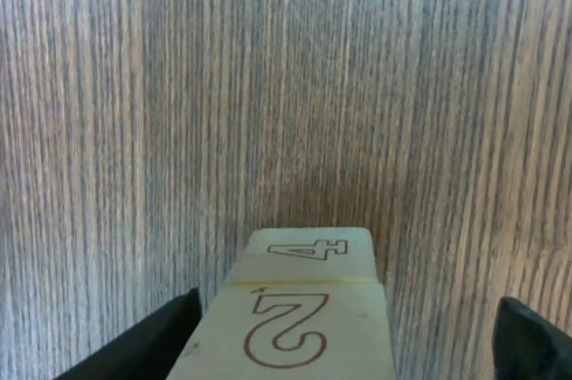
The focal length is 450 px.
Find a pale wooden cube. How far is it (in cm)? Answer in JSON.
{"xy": [314, 254], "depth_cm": 9.5}
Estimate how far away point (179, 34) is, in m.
0.106
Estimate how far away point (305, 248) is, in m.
0.098
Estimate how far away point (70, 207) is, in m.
0.114
